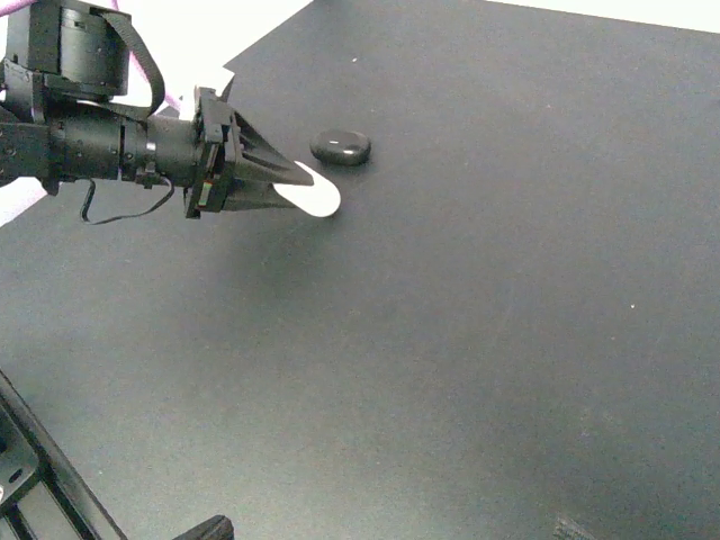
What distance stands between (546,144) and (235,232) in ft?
1.028

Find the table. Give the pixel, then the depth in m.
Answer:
(584, 281), 0.361 m

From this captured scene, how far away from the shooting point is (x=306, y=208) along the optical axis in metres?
0.446

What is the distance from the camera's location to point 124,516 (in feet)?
1.088

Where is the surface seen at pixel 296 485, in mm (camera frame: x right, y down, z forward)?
(-41, 141, 318)

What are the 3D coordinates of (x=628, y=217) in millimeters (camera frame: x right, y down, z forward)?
(220, -43, 388)

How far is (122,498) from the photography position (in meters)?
0.341

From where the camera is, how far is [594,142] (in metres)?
0.449

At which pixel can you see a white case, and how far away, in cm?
(320, 198), 45.0 cm

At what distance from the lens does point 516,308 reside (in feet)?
1.183

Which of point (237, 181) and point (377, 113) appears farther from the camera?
point (377, 113)

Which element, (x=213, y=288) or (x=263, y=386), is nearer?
(x=263, y=386)

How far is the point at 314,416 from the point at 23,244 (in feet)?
1.370

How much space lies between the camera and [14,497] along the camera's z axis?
35.0 centimetres

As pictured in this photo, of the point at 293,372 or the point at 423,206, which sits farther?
the point at 423,206

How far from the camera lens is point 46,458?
1.217 ft

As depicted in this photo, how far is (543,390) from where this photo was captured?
31.9 centimetres

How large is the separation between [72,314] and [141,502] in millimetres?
211

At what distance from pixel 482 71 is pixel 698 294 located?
1.151ft
